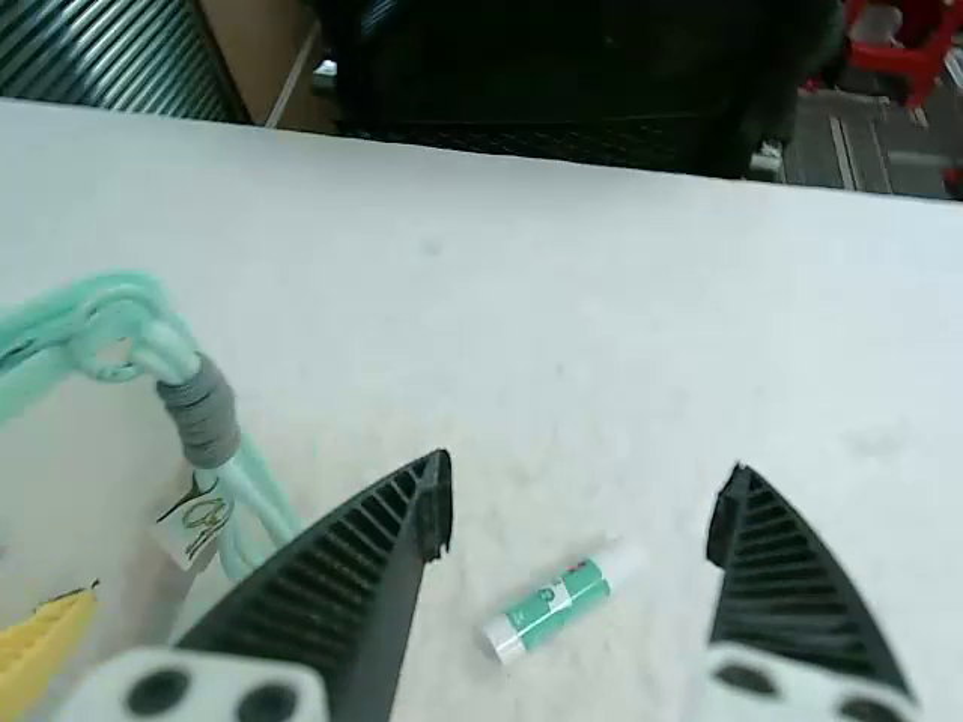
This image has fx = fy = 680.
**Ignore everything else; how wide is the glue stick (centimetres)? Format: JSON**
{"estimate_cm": 2.0}

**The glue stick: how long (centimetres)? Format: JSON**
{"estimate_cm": 8.1}

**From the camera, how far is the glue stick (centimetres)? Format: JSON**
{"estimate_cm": 30.2}

